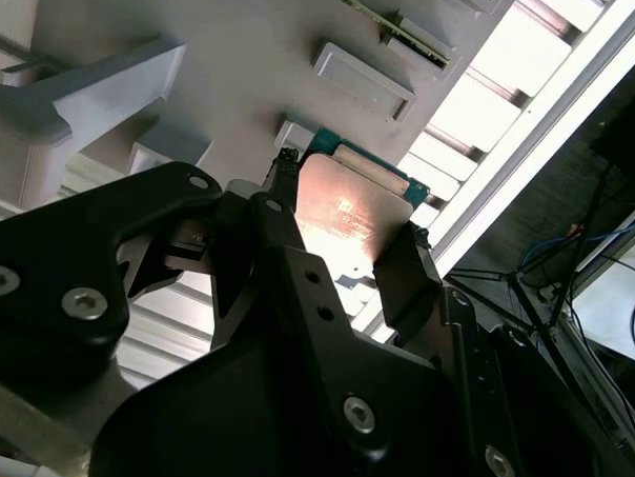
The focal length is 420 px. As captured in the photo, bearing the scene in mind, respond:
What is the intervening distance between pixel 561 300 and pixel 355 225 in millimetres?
1037

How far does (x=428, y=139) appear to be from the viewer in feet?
0.850

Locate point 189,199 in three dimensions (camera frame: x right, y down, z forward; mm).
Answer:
(-30, -9, 98)

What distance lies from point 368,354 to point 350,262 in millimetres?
78

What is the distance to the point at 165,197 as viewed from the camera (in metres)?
0.094

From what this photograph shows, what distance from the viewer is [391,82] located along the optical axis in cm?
22.5

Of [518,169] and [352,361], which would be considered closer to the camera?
[352,361]

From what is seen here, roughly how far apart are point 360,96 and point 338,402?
200 mm

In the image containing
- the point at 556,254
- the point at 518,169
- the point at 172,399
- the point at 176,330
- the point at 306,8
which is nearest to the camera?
the point at 172,399

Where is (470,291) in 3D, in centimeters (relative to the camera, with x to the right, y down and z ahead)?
(42.6, 14.7, 116.2)

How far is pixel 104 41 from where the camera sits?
0.229m

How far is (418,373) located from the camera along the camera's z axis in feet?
0.280

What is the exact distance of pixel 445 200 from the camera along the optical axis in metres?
0.283

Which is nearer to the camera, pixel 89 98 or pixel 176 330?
pixel 89 98

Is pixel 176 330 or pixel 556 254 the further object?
pixel 556 254

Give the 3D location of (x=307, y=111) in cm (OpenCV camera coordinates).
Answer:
(-0.6, -7.5, 24.5)

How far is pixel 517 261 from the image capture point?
4.315ft

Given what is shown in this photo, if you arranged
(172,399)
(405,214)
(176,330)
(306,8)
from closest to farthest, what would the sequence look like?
(172,399) → (405,214) → (306,8) → (176,330)

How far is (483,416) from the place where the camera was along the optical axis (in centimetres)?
7.4

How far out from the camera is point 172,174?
10.3 cm

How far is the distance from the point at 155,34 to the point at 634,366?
183.3cm

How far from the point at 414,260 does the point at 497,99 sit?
15.9 cm

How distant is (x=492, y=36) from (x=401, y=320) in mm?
182
